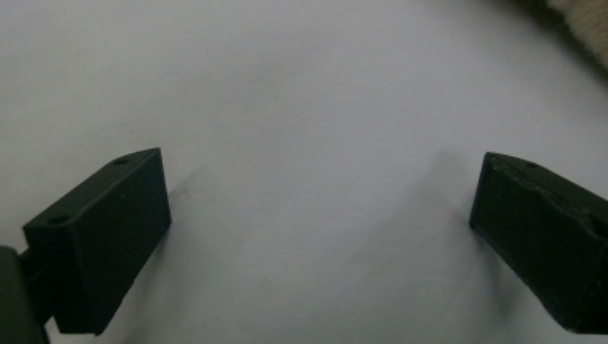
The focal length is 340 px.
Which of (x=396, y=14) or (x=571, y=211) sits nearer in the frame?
(x=571, y=211)

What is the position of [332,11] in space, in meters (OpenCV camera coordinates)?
(0.011, -0.063, 0.135)

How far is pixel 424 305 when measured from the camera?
9.1cm

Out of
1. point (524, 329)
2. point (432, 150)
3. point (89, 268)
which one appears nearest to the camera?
point (89, 268)

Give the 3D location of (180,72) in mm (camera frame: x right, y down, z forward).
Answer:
(-44, -35, 120)

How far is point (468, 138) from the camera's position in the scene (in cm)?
11.4

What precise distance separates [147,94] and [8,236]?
0.058 meters

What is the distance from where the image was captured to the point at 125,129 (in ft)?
0.361

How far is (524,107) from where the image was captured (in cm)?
12.0

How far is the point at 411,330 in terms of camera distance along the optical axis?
8.9 cm

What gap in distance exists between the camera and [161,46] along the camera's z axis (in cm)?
12.4

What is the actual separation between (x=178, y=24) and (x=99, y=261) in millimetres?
99

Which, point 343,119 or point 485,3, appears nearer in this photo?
point 343,119

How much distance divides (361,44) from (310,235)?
76 mm

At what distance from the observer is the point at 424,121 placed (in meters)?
0.116

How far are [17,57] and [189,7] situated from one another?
6.4 cm

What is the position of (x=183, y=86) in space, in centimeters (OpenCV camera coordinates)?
(-4.2, -3.0, 11.7)

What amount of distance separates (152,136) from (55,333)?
5.9cm

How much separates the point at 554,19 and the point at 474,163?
0.081 metres

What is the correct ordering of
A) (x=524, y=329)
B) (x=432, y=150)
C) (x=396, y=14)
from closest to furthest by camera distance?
1. (x=524, y=329)
2. (x=432, y=150)
3. (x=396, y=14)

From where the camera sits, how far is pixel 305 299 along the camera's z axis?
0.091 meters

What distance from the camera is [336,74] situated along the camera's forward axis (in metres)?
0.122

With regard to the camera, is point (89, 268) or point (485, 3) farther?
point (485, 3)
